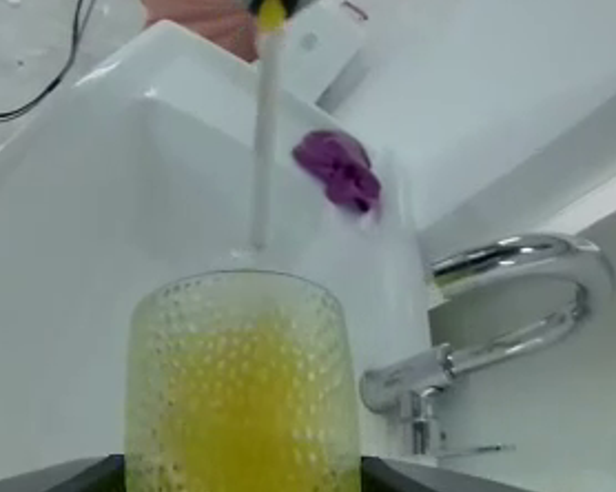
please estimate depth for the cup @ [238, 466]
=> 0.066 metres
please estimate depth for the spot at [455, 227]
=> 0.498 metres
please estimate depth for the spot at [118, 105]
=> 0.367 metres
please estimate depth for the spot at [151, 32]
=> 0.458 metres
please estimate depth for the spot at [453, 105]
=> 0.617 metres
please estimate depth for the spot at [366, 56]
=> 1.184 metres
